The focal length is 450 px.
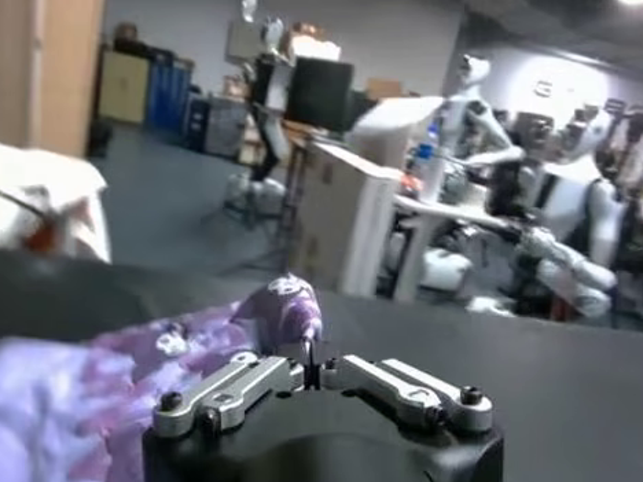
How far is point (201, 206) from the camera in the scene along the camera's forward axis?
12.319 feet

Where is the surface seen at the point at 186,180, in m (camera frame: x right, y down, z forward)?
(-1.381, -0.613, 4.497)

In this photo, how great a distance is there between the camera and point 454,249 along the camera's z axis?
2.425 meters

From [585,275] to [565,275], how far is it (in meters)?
0.172

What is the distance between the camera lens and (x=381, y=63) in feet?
21.632

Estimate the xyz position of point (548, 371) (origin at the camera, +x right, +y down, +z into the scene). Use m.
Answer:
(0.291, 0.168, 0.600)

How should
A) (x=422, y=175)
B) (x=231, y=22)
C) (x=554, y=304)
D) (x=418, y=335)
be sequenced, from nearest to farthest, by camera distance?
(x=418, y=335)
(x=422, y=175)
(x=554, y=304)
(x=231, y=22)

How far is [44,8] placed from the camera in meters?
1.707

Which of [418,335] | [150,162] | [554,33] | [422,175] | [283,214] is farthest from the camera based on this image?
[554,33]

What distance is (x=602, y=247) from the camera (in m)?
1.931

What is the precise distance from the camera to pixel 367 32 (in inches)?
256.00

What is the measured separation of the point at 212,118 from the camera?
616.2 cm

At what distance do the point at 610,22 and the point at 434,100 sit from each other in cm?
488.9

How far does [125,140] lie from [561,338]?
5985 millimetres

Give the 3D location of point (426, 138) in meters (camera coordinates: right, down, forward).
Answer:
(0.379, -0.375, 1.675)

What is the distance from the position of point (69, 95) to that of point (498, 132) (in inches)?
91.52

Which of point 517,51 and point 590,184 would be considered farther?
point 517,51

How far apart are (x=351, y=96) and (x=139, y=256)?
1.471m

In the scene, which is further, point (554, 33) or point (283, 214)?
point (554, 33)

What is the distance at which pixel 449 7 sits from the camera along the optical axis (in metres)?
6.360

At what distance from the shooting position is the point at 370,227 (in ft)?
4.641

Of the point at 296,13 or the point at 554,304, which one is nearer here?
the point at 554,304

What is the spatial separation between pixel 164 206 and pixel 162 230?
1.759 ft
